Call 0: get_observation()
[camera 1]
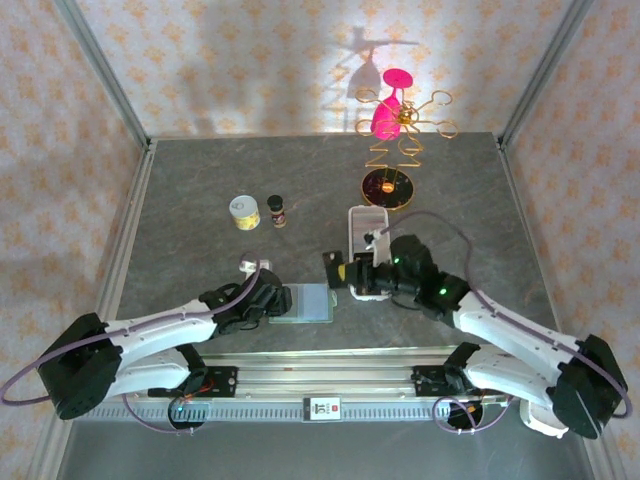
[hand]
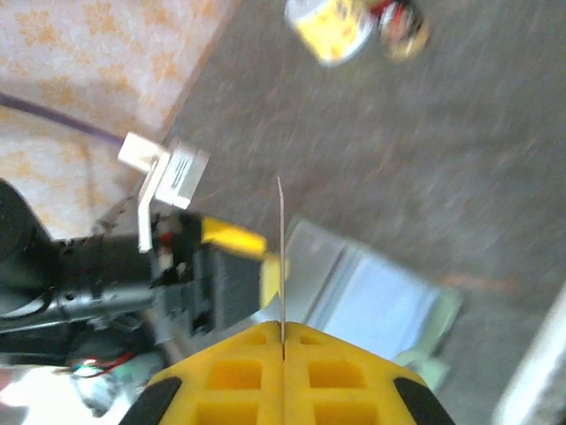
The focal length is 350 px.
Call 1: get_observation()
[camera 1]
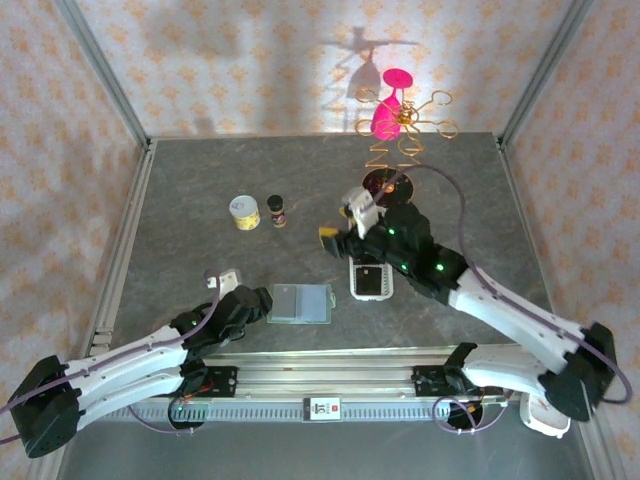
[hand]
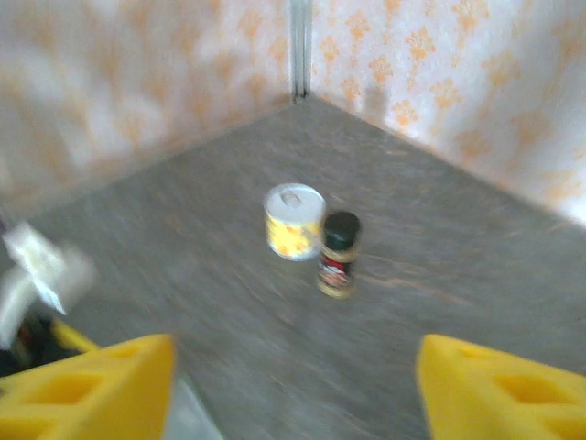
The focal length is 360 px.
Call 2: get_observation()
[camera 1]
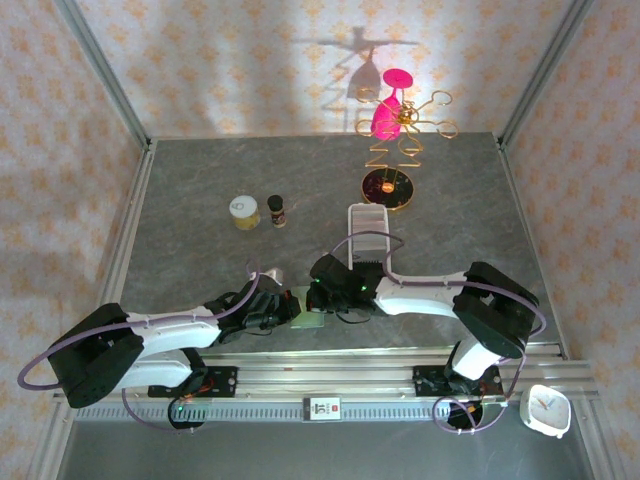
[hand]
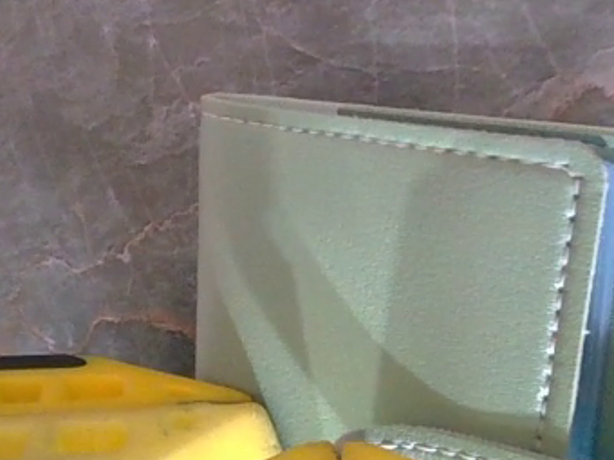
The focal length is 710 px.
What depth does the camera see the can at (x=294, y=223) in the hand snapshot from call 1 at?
16.9 inches

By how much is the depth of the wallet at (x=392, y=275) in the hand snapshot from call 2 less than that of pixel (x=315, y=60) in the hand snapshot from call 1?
27.8 inches

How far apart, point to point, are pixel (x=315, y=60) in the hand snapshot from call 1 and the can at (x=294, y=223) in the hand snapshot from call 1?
20.6 inches

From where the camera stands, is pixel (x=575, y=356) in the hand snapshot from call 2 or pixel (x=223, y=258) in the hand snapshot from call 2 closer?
pixel (x=575, y=356) in the hand snapshot from call 2

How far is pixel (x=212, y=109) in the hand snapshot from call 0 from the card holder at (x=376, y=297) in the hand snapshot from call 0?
15.8 inches

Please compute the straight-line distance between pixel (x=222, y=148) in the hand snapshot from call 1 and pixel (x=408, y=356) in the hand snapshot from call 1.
18.7 inches

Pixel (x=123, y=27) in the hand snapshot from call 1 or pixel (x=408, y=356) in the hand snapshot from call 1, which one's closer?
pixel (x=408, y=356) in the hand snapshot from call 1

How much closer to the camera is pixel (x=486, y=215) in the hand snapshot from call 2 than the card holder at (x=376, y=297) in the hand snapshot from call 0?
6.0 inches

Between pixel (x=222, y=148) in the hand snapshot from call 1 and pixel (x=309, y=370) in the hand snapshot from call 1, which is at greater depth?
pixel (x=222, y=148) in the hand snapshot from call 1

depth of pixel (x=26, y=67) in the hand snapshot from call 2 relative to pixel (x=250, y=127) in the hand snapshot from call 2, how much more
2.3 inches

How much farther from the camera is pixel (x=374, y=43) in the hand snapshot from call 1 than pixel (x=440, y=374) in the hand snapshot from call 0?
18.0 inches

